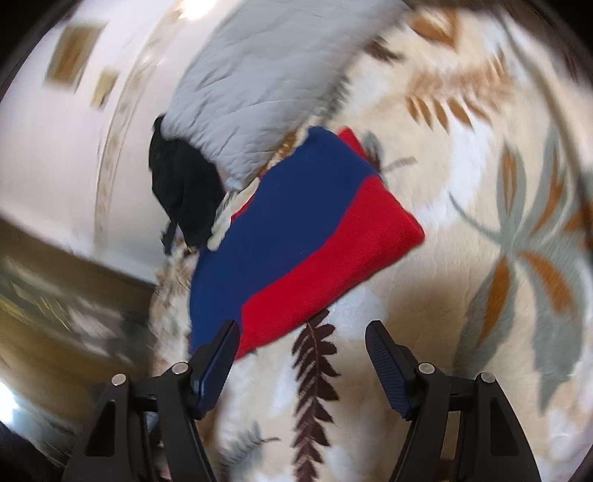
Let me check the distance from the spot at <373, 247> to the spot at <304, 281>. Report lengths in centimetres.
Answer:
It's about 7.6 centimetres.
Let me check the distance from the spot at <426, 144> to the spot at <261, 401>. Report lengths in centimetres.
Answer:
It's about 30.8 centimetres.
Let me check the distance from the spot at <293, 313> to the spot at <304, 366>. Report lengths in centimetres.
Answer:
It's about 5.1 centimetres.
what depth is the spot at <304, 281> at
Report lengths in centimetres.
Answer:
Maybe 20.7 centimetres.
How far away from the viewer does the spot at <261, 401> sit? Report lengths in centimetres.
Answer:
It's 21.5 centimetres away.
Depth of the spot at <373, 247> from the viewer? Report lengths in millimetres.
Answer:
Roughly 155 millimetres from the viewpoint.
